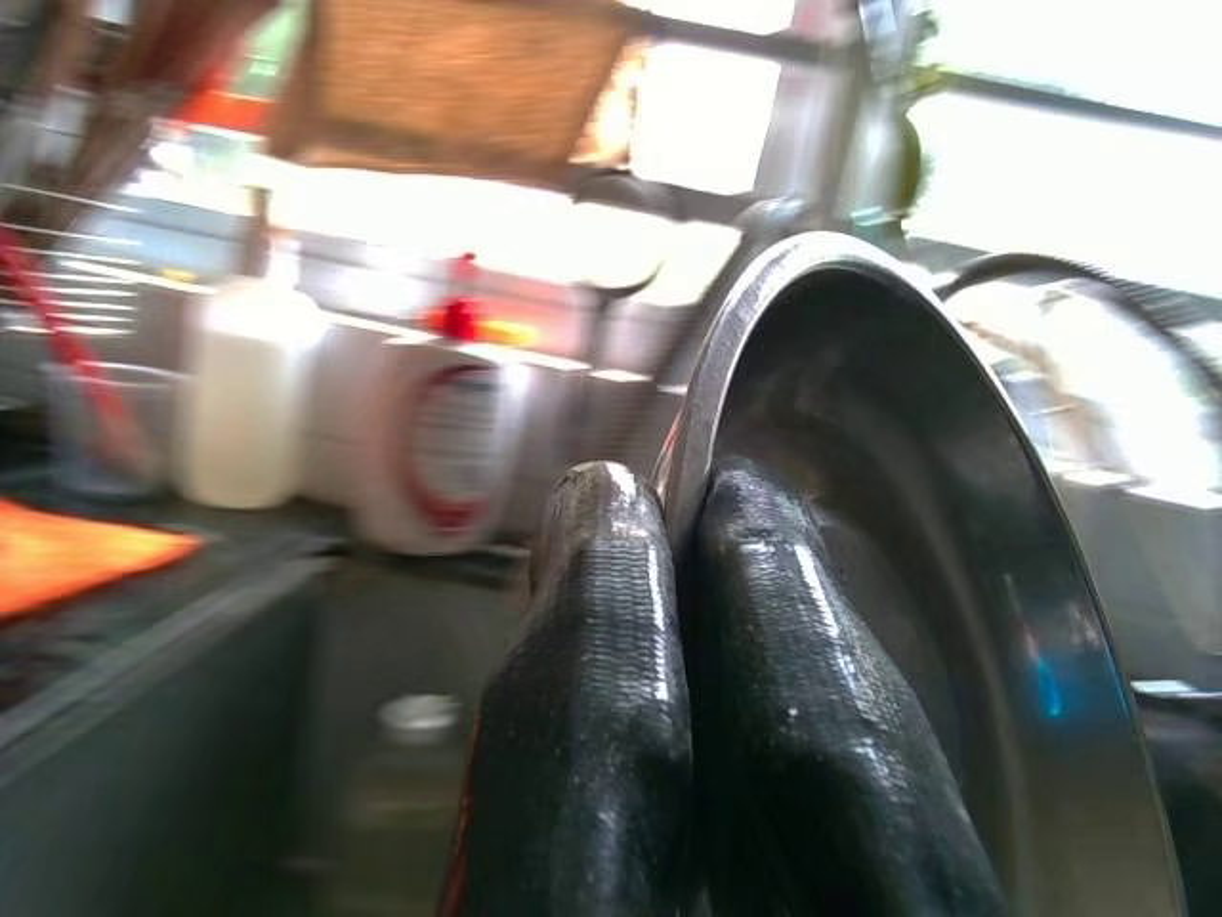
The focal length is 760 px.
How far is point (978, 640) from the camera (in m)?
0.199
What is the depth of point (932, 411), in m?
0.195
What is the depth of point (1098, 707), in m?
0.193
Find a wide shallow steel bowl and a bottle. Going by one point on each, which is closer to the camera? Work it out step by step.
Wide shallow steel bowl: pixel (837, 377), depth ≈ 18.1 cm
Bottle: pixel (252, 335), depth ≈ 46.6 cm
Depths: 18.1 < 46.6
Closer: wide shallow steel bowl
